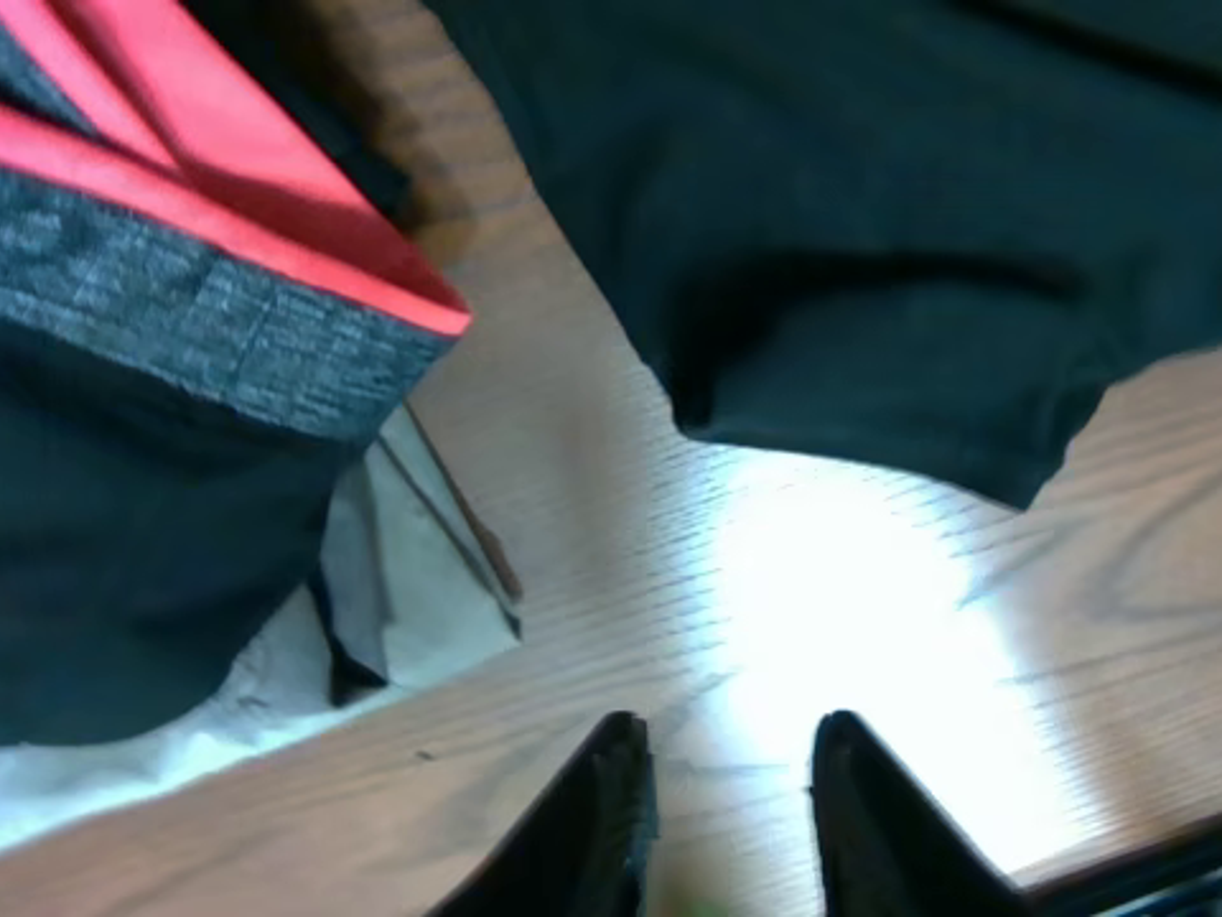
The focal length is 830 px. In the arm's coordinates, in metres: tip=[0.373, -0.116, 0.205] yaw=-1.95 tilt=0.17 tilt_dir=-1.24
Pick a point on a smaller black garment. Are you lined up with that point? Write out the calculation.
Smaller black garment: at (92, 561)
Going straight down, the gripper lands at: (652, 352)
Gap right in the image: about -0.141 m
Gap up in the image: about -0.028 m
Image right, in the arm's axes = (cos(yaw), sin(yaw)) = (cos(-1.95), sin(-1.95)) = (-0.370, -0.929)
Image up, in the arm's axes = (-sin(yaw), cos(yaw)) = (0.929, -0.370)
Move = gap right * image right + gap up * image up = -0.141 * (-0.370, -0.929) + (-0.028) * (0.929, -0.370) = (0.026, 0.141) m
Target = tip + move = (0.373, -0.116) + (0.026, 0.141) = (0.399, 0.025) m
Distance to move = sqrt(0.026^2 + 0.141^2) = 0.143 m
Lined up (within 0.02 m)? 0.143 >= 0.02, so no
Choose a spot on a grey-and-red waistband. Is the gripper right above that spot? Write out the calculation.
Grey-and-red waistband: at (166, 268)
Going straight down, the gripper lands at: (652, 352)
Gap right in the image: about -0.113 m
Gap up in the image: about 0.040 m
Image right, in the arm's axes = (cos(yaw), sin(yaw)) = (cos(-1.95), sin(-1.95)) = (-0.370, -0.929)
Image up, in the arm's axes = (-sin(yaw), cos(yaw)) = (0.929, -0.370)
Move = gap right * image right + gap up * image up = -0.113 * (-0.370, -0.929) + 0.040 * (0.929, -0.370) = (0.079, 0.090) m
Target = tip + move = (0.373, -0.116) + (0.079, 0.090) = (0.452, -0.026) m
Distance to move = sqrt(0.079^2 + 0.090^2) = 0.120 m
Lined up (within 0.02 m)? 0.120 >= 0.02, so no
